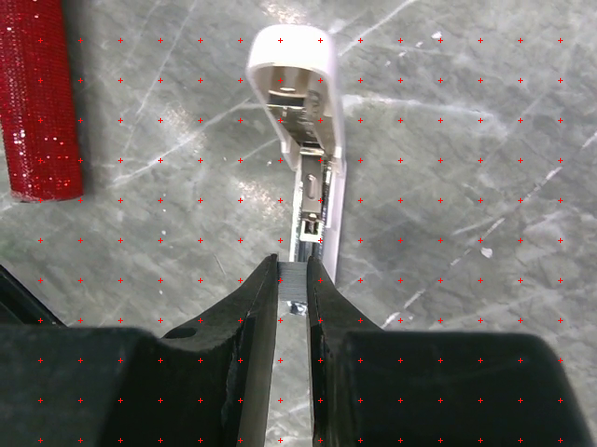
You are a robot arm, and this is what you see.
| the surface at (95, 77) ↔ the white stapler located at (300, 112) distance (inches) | 7 |
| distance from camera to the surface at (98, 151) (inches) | 10 |
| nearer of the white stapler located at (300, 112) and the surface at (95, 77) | white stapler located at (300, 112) |
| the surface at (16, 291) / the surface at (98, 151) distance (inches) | 5 |
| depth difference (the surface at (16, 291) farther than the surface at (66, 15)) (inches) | 2 |
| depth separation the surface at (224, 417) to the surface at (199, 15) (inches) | 6 |
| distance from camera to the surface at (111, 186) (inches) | 10 |
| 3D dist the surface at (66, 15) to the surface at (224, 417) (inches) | 11 |
